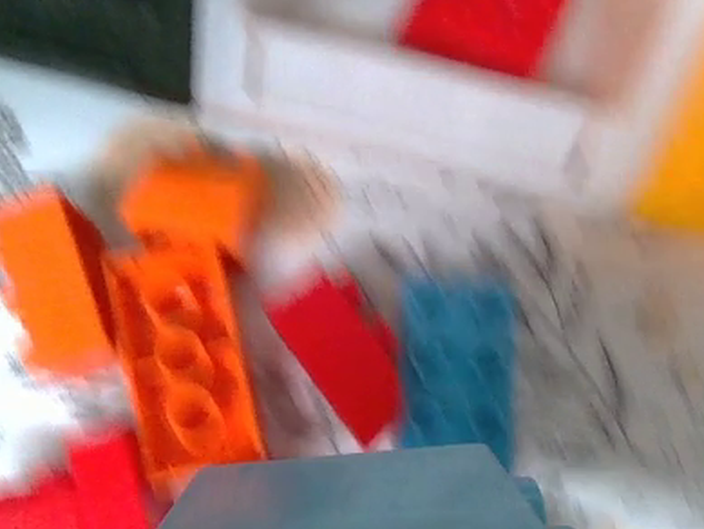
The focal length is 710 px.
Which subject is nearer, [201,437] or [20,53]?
[201,437]

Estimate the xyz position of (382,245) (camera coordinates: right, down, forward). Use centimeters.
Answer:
(1.0, -0.6, 22.1)

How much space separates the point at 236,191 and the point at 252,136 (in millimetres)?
40

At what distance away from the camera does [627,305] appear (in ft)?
0.710

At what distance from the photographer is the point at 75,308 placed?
0.184m

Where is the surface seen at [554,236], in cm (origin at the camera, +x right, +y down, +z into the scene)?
(6.3, -0.9, 22.2)

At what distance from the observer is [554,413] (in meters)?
0.208

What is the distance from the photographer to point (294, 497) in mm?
78

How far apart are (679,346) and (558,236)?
0.049 m

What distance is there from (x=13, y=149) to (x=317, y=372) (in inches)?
5.10

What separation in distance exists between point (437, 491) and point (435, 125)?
13.1cm

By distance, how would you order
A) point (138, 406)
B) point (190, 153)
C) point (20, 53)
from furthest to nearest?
point (190, 153) > point (20, 53) > point (138, 406)

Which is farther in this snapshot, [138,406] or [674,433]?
[674,433]

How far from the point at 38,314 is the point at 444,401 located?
0.359ft

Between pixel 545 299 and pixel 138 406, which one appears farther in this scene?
pixel 545 299

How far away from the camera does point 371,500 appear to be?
75mm

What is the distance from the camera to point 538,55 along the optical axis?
21.5 centimetres

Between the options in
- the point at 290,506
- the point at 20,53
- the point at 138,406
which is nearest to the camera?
the point at 290,506

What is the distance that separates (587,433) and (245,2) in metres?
0.154

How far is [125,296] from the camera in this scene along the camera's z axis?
193 millimetres

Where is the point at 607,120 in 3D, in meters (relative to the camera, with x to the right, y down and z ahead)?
(0.064, -0.036, 0.181)

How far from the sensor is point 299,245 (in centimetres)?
22.1

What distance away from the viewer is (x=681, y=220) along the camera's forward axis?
19.1 centimetres
